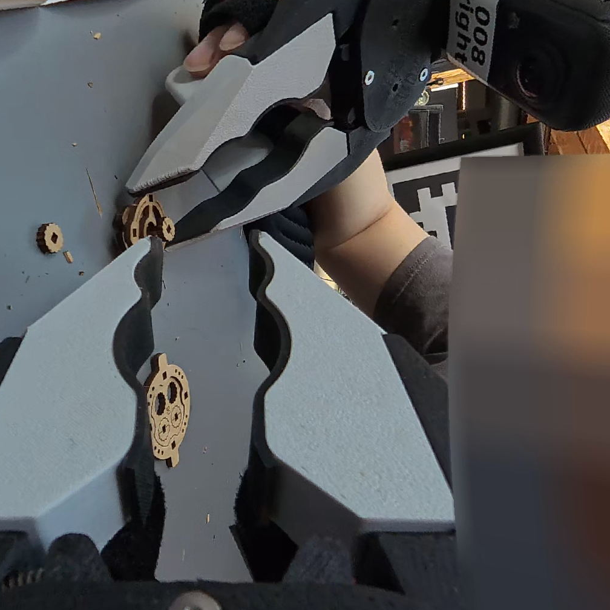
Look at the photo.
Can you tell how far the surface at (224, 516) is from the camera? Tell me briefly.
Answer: Seen from the camera, the surface at (224, 516) lies at a depth of 28.0cm.
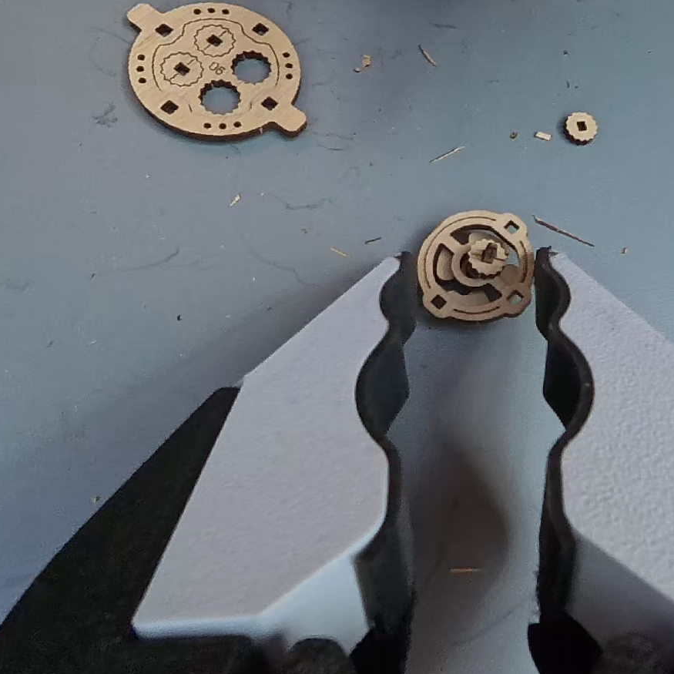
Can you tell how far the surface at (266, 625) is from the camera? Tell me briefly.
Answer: Seen from the camera, the surface at (266, 625) lies at a depth of 6.8cm.
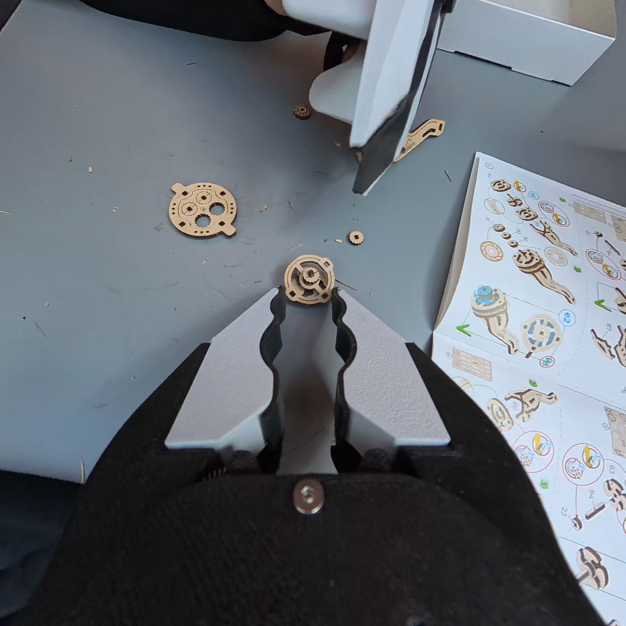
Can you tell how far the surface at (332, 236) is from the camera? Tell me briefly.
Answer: Seen from the camera, the surface at (332, 236) lies at a depth of 17.4cm.
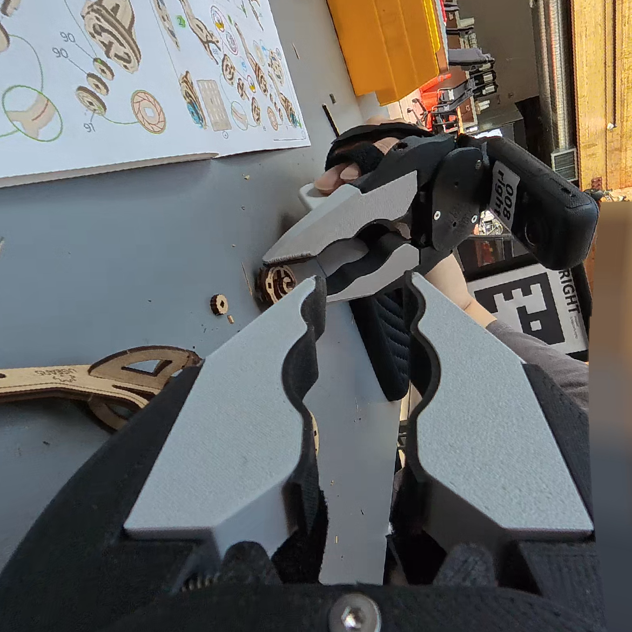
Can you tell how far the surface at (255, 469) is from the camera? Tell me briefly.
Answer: Seen from the camera, the surface at (255, 469) lies at a depth of 7.4cm.
